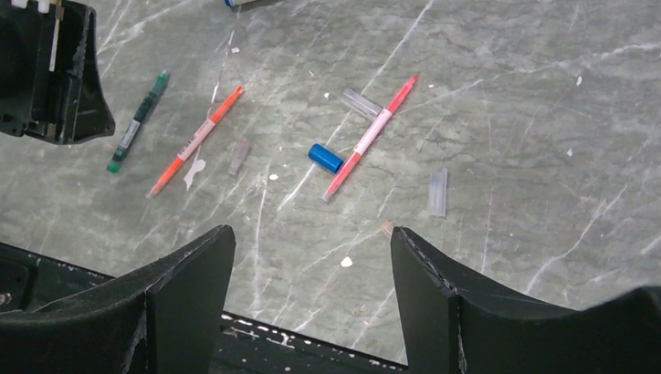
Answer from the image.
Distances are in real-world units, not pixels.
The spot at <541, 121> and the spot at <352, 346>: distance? About 26.0 centimetres, straight-line.
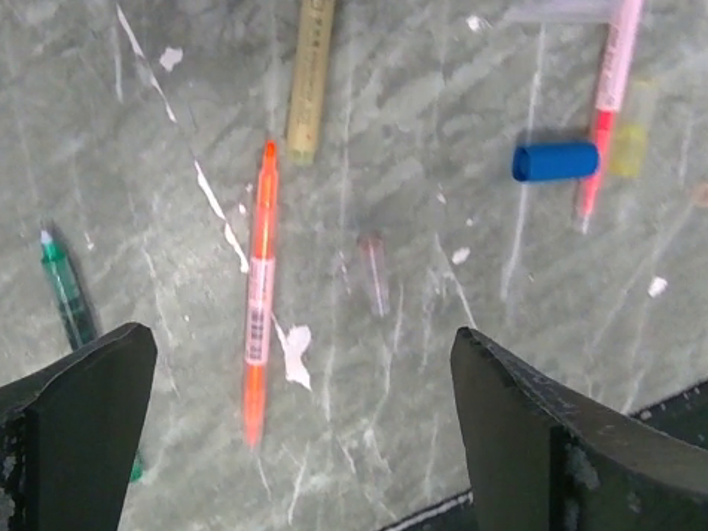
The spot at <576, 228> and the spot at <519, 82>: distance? About 7.2 centimetres, straight-line.
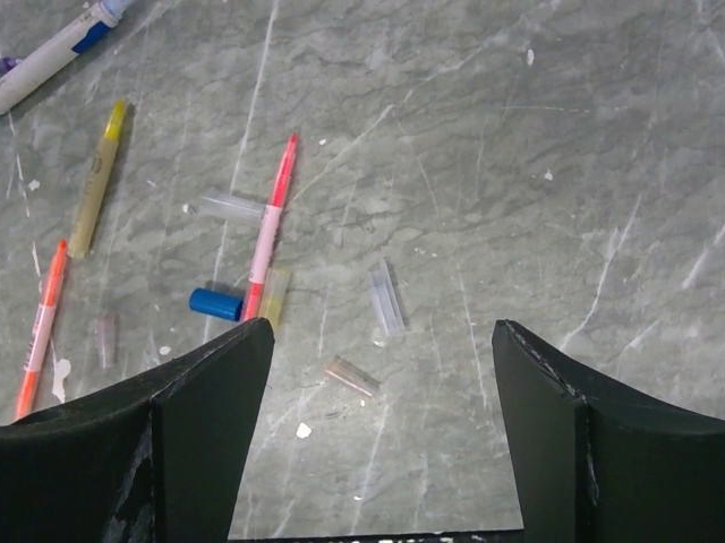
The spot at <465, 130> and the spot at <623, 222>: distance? About 10.4 centimetres, straight-line.
